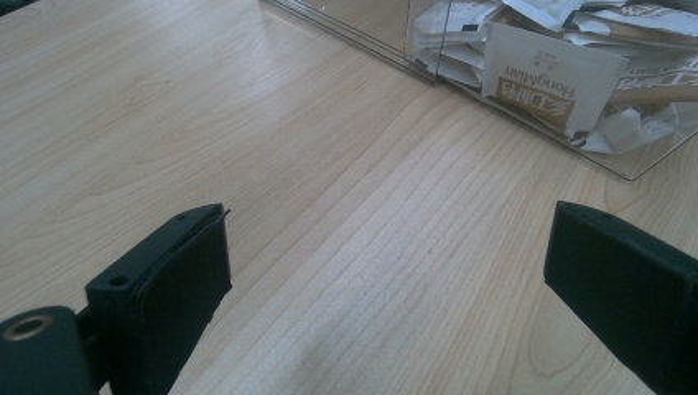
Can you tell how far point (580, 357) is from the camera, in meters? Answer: 0.153 meters.
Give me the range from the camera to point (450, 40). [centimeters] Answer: 21.6 centimeters.
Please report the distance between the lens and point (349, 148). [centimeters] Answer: 21.8 centimeters.
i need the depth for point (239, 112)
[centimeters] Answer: 23.8 centimeters.
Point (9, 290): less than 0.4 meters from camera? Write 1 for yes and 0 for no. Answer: 1
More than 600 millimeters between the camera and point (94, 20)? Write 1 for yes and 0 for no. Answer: 0
